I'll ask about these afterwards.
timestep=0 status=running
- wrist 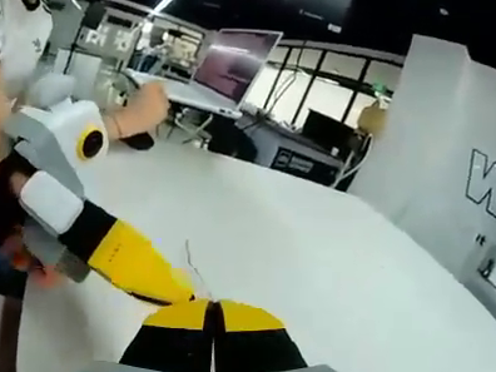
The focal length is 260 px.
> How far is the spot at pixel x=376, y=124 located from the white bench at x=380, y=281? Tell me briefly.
Around 2.40 m, point to point.
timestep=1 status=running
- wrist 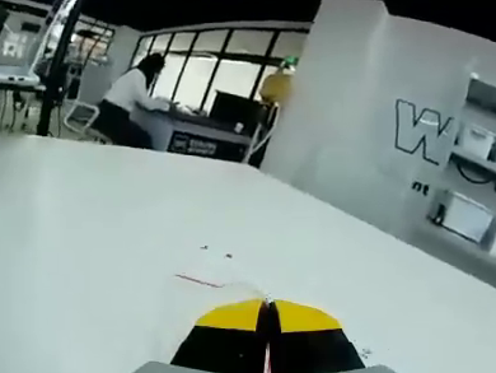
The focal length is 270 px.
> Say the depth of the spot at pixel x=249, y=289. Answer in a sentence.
I'd say 0.29 m.
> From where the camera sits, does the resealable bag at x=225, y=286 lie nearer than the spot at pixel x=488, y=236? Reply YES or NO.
YES
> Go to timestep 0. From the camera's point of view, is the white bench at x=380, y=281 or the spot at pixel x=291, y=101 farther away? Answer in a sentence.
It would be the spot at pixel x=291, y=101.
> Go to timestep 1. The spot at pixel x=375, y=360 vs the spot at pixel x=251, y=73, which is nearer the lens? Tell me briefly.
Should be the spot at pixel x=375, y=360.
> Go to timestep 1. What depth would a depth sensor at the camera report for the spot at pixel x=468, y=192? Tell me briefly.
Around 1.76 m.
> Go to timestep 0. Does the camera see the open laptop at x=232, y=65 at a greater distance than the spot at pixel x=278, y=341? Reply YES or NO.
YES
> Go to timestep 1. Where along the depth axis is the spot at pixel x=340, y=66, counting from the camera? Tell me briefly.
Approximately 2.31 m.
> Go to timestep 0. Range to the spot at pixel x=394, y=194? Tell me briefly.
Roughly 2.45 m.
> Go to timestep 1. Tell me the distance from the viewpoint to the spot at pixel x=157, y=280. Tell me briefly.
Close to 0.25 m.
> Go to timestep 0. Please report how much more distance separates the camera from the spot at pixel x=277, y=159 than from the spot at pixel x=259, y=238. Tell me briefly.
About 2.00 m further away.
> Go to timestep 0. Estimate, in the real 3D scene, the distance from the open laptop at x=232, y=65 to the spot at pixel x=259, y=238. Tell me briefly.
Roughly 0.53 m.
